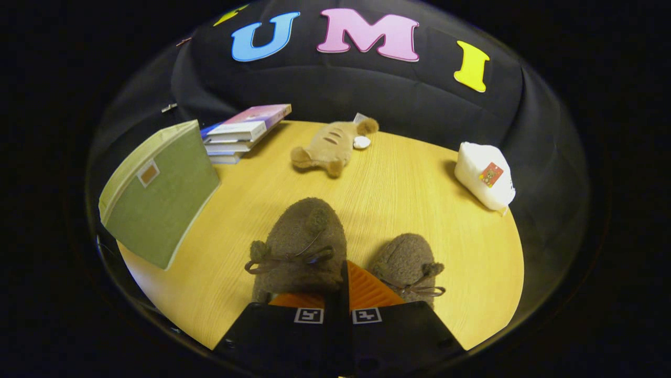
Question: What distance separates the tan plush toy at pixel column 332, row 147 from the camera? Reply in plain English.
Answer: Estimated at 33.4 centimeters.

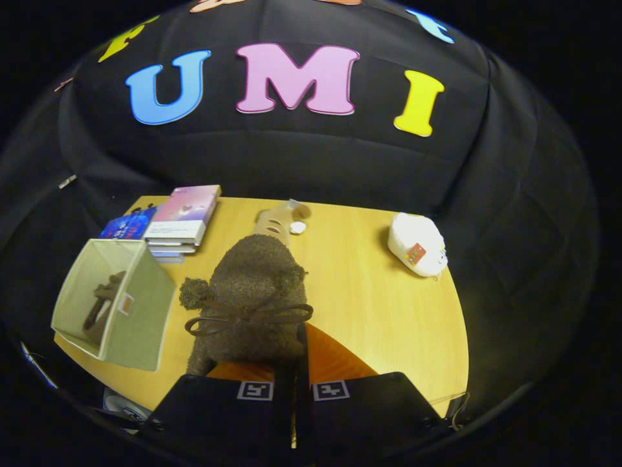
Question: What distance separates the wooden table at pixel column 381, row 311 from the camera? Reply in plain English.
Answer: Estimated at 41.9 centimeters.

